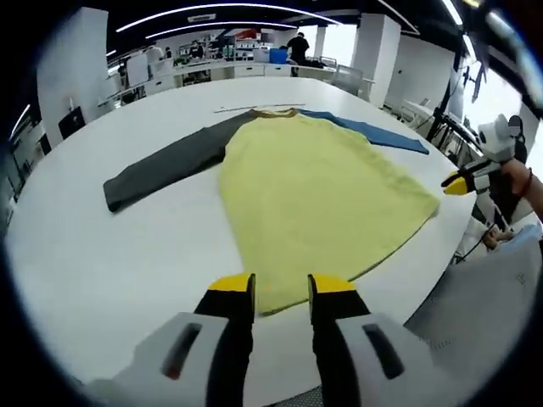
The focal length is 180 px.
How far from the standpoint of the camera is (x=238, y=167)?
26.4cm

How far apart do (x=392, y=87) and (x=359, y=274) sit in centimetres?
554.8

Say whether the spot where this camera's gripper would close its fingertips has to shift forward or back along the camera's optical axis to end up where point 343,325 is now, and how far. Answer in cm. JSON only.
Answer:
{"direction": "back", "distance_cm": 6.8}

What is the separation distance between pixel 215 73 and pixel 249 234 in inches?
187.28

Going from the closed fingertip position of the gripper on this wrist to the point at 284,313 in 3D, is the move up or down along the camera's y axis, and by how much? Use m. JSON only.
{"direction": "down", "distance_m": 0.052}

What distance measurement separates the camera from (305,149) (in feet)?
1.035

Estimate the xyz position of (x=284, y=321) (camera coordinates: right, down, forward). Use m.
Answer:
(0.005, 0.109, 0.132)

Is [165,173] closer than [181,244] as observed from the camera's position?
No

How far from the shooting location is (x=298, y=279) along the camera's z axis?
161 mm

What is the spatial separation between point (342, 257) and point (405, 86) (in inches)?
211.67

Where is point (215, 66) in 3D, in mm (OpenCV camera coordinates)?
(-817, -1712, 1729)

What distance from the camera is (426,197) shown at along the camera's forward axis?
0.863 ft

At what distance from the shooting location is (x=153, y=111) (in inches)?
18.78

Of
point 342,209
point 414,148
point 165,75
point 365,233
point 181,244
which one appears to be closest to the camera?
point 181,244

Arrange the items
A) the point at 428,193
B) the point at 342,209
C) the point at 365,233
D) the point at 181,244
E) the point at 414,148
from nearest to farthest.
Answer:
the point at 181,244, the point at 365,233, the point at 342,209, the point at 428,193, the point at 414,148

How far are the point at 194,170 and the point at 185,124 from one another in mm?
218

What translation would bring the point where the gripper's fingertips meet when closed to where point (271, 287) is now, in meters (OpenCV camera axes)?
(-0.004, 0.032, 0.029)

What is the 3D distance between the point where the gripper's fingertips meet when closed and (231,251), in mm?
71

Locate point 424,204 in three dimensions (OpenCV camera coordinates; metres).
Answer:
(0.267, 0.010, 0.250)

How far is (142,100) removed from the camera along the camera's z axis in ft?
2.074

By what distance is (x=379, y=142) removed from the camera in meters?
0.389

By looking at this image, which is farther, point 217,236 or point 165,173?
point 165,173

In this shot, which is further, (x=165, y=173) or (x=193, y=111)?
(x=193, y=111)

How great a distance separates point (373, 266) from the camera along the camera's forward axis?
17.4 centimetres

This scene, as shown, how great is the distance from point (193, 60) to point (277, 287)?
18.696ft

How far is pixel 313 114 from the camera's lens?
1.529 ft

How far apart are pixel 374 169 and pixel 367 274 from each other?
21.1 cm
